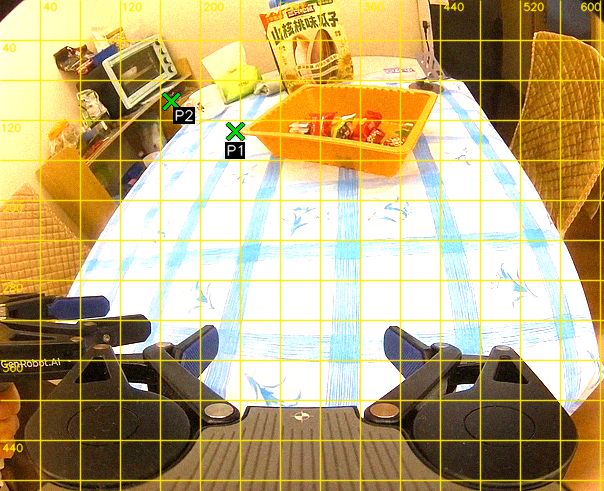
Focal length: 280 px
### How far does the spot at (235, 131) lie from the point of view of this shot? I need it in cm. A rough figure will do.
57

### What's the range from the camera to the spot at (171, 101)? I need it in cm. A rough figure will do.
116

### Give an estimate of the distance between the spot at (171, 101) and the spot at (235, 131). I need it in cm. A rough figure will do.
94

